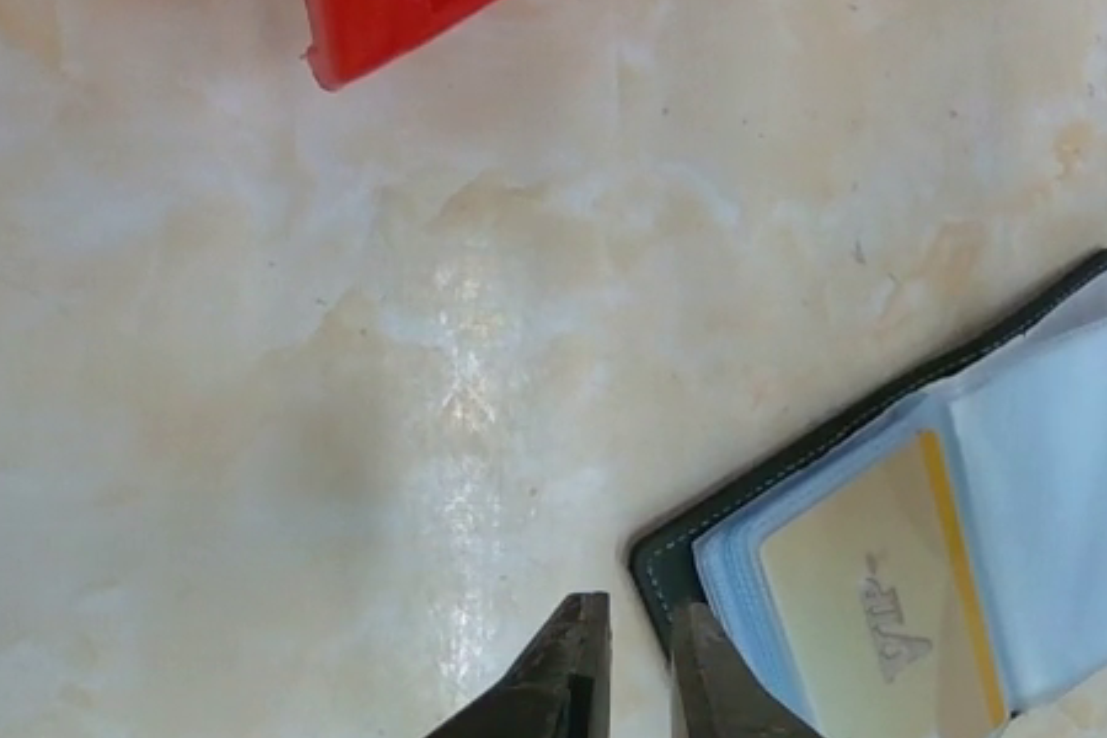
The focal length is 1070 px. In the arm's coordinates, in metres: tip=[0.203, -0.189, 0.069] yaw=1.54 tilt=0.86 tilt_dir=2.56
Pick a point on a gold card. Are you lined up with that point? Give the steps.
Gold card: pixel (864, 564)
Going straight down, the gripper lands at: (470, 551)
Error right in the image ≈ 0.087 m
Error up in the image ≈ -0.010 m
Image right, in the arm's axes = (cos(yaw), sin(yaw)) = (cos(1.54), sin(1.54)) = (0.031, 1.000)
Image up, in the arm's axes = (-sin(yaw), cos(yaw)) = (-1.000, 0.031)
Move = error right * image right + error up * image up = 0.087 * (0.031, 1.000) + (-0.010) * (-1.000, 0.031) = (0.013, 0.087) m
Target = tip + move = (0.203, -0.189) + (0.013, 0.087) = (0.216, -0.102) m
Distance to move = sqrt(0.013^2 + 0.087^2) = 0.088 m
Lined up (within 0.02 m)? 0.088 >= 0.02, so no
